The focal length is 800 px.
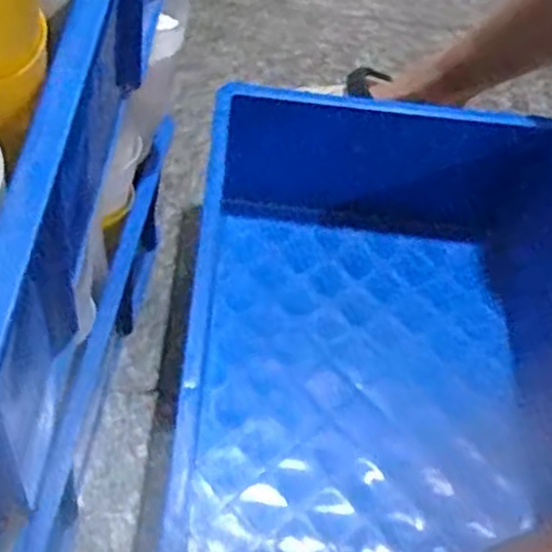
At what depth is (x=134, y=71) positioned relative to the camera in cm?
52.7

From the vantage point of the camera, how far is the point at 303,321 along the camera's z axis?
0.842 meters

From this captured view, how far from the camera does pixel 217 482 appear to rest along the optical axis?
0.718m

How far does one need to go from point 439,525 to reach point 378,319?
0.742 ft

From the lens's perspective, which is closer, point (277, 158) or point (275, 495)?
point (275, 495)

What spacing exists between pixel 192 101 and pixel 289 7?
0.228 meters

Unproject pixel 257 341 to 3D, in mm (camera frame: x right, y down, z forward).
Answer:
(-20, 64, 803)

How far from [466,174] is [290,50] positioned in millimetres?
312

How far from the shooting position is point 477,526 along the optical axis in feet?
2.306

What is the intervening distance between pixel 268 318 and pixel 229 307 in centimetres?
4.3

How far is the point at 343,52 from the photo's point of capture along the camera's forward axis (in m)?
1.062

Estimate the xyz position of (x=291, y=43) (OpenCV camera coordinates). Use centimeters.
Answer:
(2.1, -30.7, 105.5)

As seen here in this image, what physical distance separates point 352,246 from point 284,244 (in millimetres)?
77

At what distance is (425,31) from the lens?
43.27 inches

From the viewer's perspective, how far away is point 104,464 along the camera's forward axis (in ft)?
2.360

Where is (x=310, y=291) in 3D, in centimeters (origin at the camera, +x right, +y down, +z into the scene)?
(3.5, 1.6, 86.1)

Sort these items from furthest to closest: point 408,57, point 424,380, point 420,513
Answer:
point 408,57, point 424,380, point 420,513

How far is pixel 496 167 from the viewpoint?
86.6 centimetres

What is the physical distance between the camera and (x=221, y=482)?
719 mm

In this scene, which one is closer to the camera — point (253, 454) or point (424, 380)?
point (253, 454)

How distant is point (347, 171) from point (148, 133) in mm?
268

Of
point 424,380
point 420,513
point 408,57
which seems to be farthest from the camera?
point 408,57

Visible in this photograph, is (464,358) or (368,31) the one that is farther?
(368,31)
